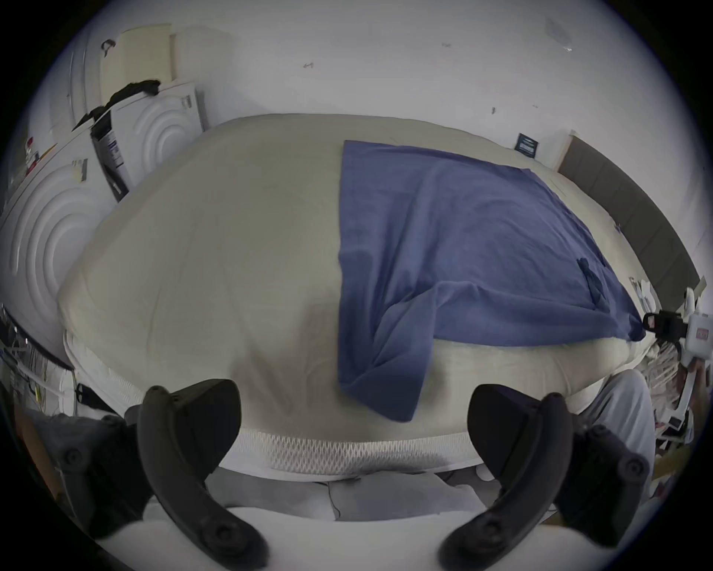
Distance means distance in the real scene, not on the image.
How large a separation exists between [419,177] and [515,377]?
33.8 cm

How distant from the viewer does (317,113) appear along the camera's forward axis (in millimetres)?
753

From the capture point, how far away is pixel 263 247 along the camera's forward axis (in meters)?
0.215

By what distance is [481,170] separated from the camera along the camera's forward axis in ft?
1.345

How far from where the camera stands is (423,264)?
0.214 m

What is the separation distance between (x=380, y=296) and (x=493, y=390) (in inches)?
5.29

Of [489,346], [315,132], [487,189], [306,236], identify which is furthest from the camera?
[315,132]

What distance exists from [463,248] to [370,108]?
102.2 centimetres

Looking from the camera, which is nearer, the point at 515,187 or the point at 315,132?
the point at 515,187

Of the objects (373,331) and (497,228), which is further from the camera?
(497,228)

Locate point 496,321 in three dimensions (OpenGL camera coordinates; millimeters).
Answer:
(138, -34, -177)

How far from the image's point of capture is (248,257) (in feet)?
0.677

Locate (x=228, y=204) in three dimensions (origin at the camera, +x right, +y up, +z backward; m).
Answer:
(-0.195, 0.124, -0.265)

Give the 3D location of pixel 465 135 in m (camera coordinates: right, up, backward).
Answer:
(0.498, 0.695, -0.724)

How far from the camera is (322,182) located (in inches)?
11.79

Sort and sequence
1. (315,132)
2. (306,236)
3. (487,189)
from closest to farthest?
(306,236) → (487,189) → (315,132)

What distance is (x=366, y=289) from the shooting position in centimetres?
19.0

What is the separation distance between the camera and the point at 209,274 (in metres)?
0.191

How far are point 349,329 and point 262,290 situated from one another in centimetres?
8.8

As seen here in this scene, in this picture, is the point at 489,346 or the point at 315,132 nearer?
the point at 489,346

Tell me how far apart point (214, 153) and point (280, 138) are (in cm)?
19.5

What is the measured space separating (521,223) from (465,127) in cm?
97.4

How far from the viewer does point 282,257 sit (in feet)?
0.682
